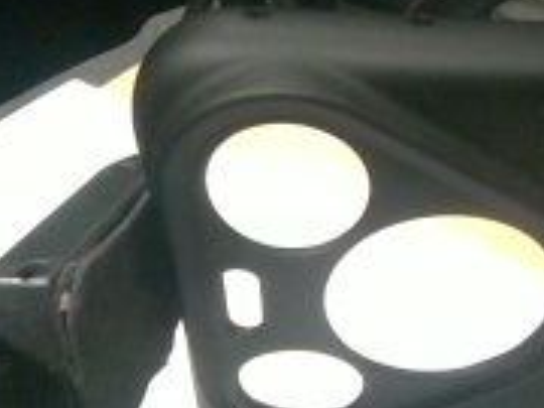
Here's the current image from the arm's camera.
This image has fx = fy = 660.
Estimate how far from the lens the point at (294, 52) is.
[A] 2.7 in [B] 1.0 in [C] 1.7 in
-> [A] 2.7 in
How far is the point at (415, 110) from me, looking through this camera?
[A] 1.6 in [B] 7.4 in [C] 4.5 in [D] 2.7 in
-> [D] 2.7 in
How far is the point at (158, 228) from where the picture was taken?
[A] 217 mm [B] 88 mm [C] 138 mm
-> [B] 88 mm
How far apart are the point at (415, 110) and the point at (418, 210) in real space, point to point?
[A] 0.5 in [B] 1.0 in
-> [A] 0.5 in
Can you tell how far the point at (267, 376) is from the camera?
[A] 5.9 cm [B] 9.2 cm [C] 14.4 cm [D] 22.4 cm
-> [B] 9.2 cm
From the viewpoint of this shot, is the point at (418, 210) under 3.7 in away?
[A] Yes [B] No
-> [A] Yes
